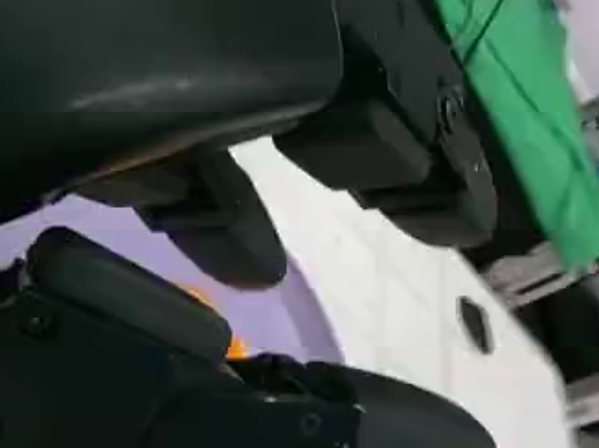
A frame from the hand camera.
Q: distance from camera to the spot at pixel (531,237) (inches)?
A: The spot at pixel (531,237) sits about 35.2in away.
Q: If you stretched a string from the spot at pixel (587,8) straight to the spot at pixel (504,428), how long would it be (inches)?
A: Around 67.3in.
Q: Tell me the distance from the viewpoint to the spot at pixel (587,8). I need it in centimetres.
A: 198.5cm from the camera.
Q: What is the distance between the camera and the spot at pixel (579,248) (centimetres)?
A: Maybe 86.5cm.
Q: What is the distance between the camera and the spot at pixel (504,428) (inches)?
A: Roughly 23.1in.
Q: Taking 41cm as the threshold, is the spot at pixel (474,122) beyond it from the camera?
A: Yes.
